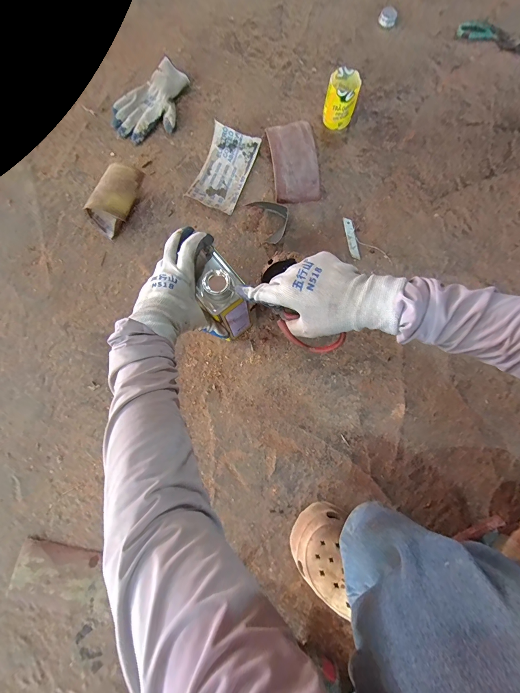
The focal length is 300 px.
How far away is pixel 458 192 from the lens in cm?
62.3

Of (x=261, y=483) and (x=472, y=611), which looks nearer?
(x=472, y=611)

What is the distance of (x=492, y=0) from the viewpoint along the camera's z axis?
2.408ft

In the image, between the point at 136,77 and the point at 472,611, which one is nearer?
the point at 472,611

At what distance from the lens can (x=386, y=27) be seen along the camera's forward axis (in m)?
0.718

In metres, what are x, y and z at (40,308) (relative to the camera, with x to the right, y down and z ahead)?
(-0.425, -0.073, 0.574)

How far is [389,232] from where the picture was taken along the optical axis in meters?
0.609

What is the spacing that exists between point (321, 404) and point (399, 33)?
0.917 meters

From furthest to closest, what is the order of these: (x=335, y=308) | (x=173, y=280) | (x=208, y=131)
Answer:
1. (x=208, y=131)
2. (x=173, y=280)
3. (x=335, y=308)

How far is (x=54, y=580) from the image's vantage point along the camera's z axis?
478 millimetres

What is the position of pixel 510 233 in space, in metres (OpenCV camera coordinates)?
(0.512, -0.232, 0.606)

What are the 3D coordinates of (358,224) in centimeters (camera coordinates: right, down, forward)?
(20.4, -25.5, 61.6)

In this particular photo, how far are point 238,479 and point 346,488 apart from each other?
0.191 m

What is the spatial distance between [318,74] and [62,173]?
62.4cm

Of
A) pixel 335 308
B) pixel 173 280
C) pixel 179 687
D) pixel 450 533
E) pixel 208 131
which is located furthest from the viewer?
pixel 208 131

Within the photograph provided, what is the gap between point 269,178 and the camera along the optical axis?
0.636m

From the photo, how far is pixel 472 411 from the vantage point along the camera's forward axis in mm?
538

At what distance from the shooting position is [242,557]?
1.632 ft

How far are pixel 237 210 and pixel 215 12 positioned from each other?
0.559m

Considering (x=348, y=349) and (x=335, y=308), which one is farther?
(x=348, y=349)

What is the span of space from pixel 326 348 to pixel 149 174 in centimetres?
56.8

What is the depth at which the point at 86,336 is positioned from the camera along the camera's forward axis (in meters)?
0.567

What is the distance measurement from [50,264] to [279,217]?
47.2cm
